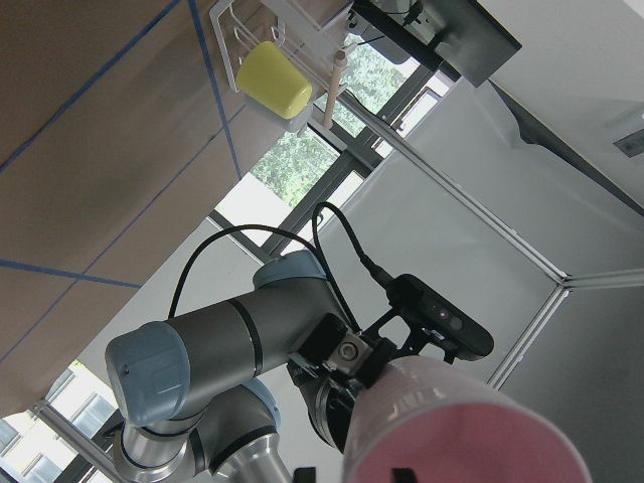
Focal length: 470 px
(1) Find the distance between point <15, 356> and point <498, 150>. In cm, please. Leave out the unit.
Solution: 269.3
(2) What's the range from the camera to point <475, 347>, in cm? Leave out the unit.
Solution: 36.4
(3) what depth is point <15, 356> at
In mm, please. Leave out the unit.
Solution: 870
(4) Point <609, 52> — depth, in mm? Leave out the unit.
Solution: 2148
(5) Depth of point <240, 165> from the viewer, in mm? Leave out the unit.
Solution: 1218
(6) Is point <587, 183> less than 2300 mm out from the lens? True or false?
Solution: false
